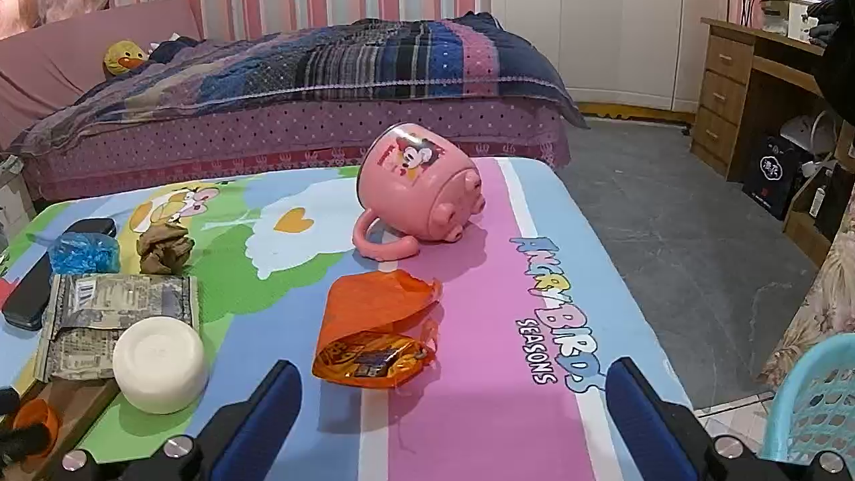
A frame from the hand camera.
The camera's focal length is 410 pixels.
[request] Trimming the image upward from its lower edge, which of the pink mug or the orange snack wrapper is the last to be trimmed off?
[reply] the pink mug
[request] If you scatter-plot the objects' pixel coordinates on matplotlib's default y-up axes without inverting them, which of the orange snack wrapper or the pink mug is plotted lower?
[reply] the pink mug
